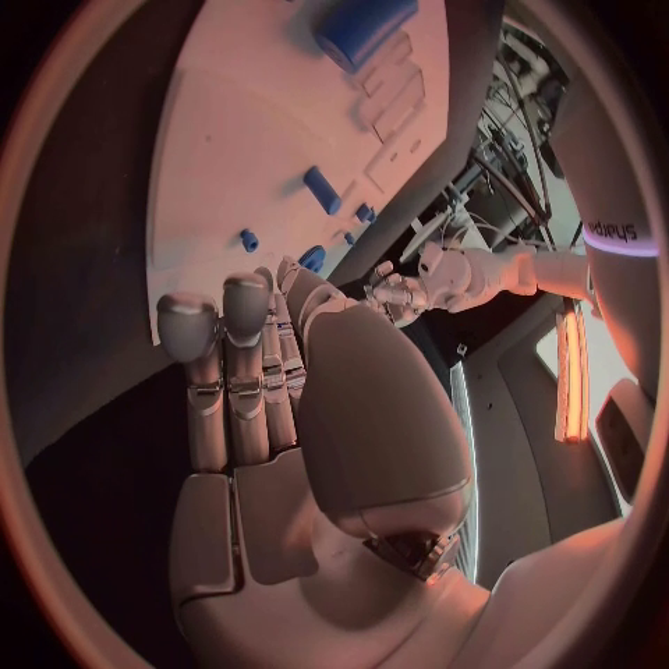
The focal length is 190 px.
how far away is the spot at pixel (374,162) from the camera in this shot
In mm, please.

202

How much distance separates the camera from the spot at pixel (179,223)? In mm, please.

98

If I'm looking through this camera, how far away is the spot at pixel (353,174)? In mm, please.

204

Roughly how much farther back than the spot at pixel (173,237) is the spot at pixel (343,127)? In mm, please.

32

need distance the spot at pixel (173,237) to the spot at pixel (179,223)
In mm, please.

10

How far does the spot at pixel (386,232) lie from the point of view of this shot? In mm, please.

544

